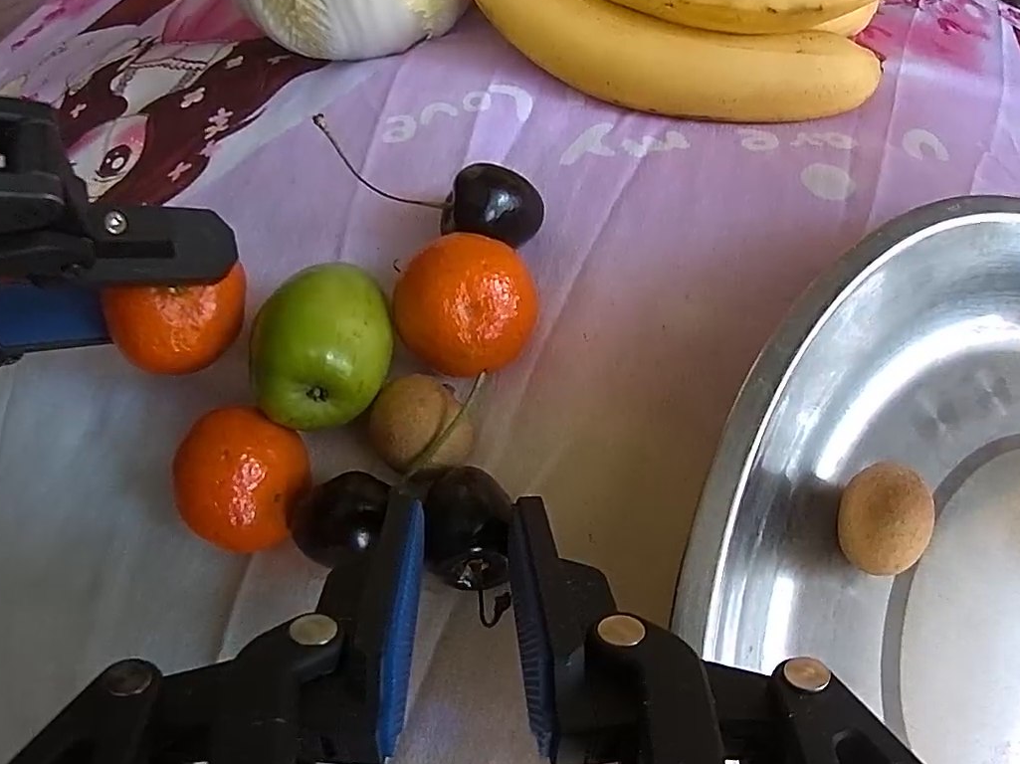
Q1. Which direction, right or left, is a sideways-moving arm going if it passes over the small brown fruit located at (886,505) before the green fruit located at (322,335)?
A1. Left

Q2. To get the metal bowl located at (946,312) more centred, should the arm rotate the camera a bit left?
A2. No

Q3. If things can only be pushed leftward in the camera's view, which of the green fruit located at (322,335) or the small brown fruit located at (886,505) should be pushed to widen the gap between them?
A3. The green fruit

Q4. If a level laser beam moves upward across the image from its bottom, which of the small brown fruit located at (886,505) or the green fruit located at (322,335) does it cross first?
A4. The small brown fruit

